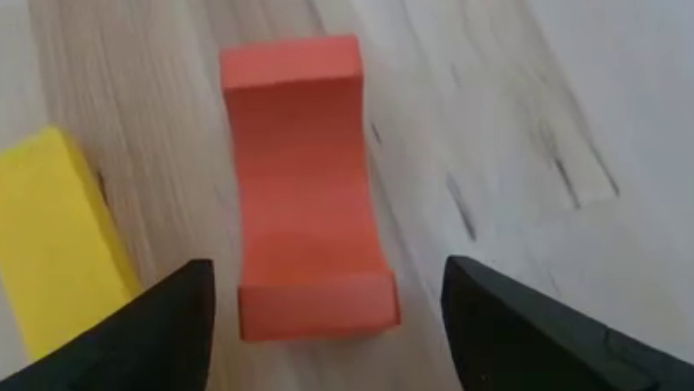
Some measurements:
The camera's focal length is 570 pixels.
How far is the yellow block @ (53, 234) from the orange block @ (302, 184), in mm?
57mm
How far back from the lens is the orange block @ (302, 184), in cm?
13.2cm
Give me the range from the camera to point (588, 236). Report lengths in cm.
13.9cm
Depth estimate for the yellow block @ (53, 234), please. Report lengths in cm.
11.8cm
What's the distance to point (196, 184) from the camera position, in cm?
13.8cm
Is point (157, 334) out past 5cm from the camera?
yep
